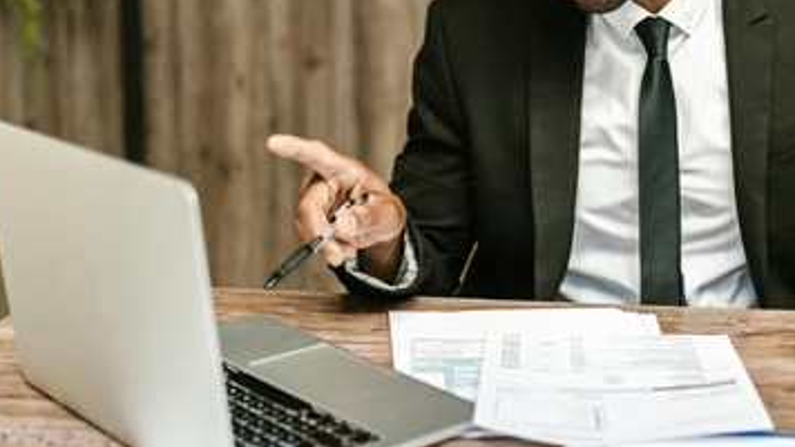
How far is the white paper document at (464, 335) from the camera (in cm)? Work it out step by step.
Opposite edges: (390, 340), (660, 333)
Real size ≈ 26.1 cm
Size in the image = √((660 - 390)² + (340 - 333)²) = 270 px
Focal length ≈ 1360 px
Depth = focal length × real size / size in the image = 1360 × 26.1 / 270 = 131.5 cm
